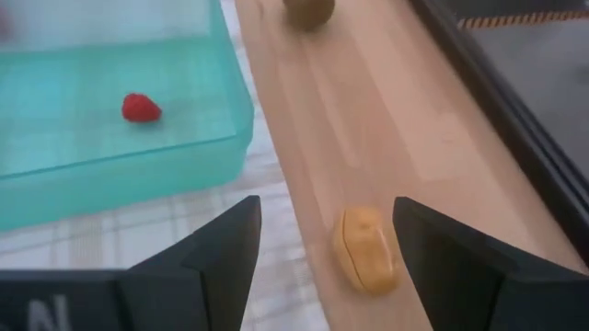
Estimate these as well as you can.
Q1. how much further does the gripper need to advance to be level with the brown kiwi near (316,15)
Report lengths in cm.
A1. 24.7

